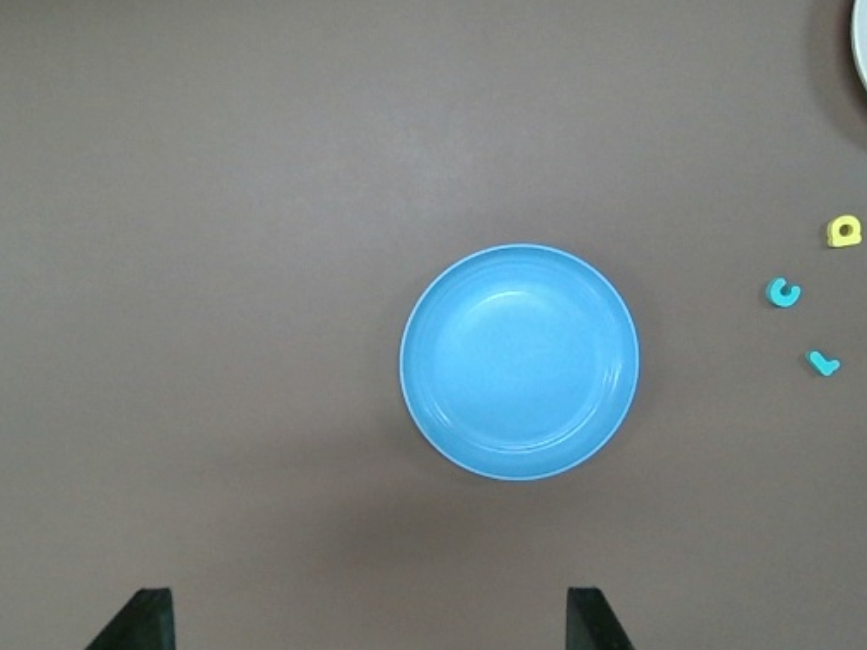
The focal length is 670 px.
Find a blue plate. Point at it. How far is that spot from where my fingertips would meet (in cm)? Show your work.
Where the fingertips would meet: at (372, 601), depth ≈ 16.4 cm
Blue plate: at (521, 335), depth ≈ 56.5 cm
Ahead = object depth - fingertip depth = 56.5 - 16.4 = 40.1 cm
Right of the fingertips ≈ 10.1 cm
Down from the fingertips ≈ -7.5 cm
Straight-line distance = √(ahead² + right² + down²) = √(40.1² + 10.1² + (-7.5)²) = 42.0 cm
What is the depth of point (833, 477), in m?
0.581
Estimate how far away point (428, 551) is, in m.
0.592
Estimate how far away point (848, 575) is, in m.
0.590
